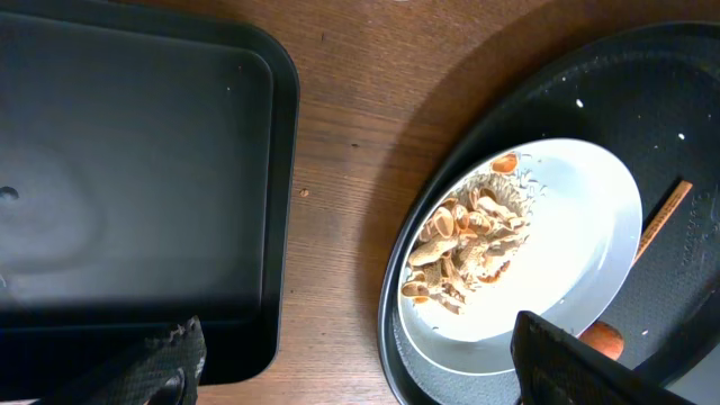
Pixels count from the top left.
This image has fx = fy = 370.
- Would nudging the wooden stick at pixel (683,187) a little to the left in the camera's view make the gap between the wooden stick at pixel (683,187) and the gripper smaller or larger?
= smaller
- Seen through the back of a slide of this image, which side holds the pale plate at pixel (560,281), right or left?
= left
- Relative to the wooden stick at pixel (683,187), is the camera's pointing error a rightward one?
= no
